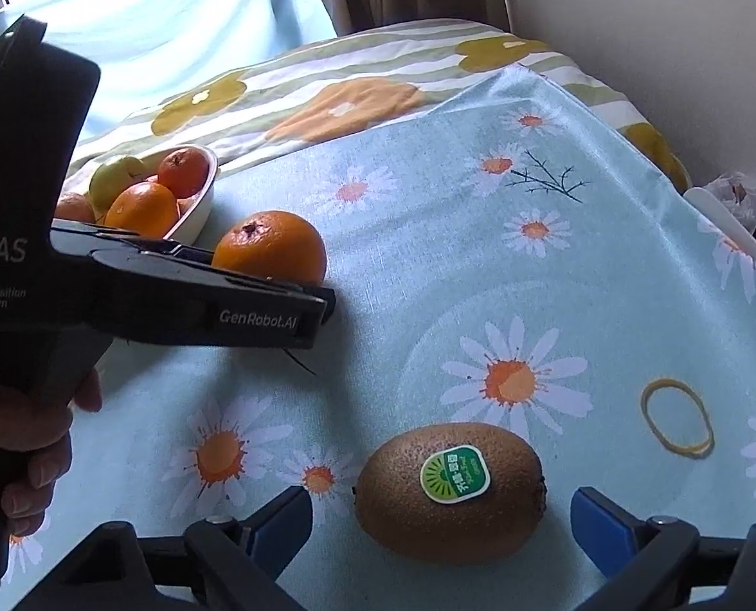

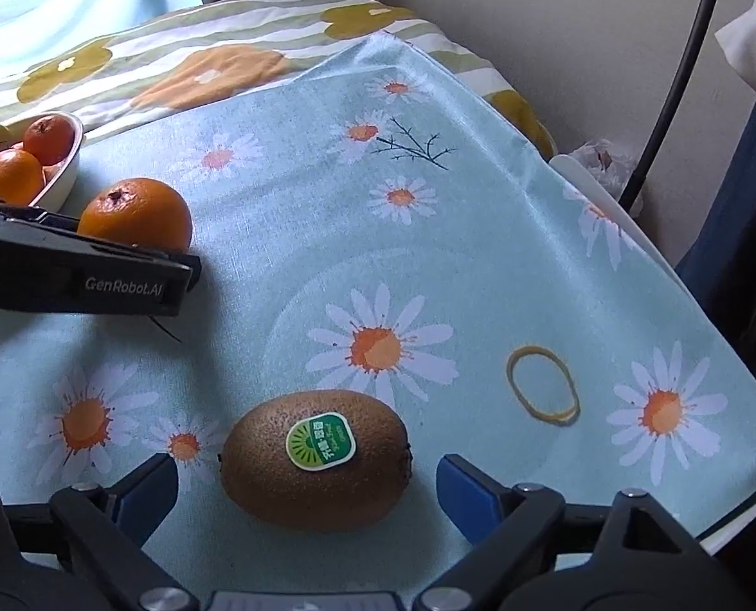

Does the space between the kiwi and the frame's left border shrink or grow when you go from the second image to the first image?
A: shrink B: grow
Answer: B
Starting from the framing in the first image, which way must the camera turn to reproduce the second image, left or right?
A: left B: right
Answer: B
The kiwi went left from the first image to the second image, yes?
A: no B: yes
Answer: B
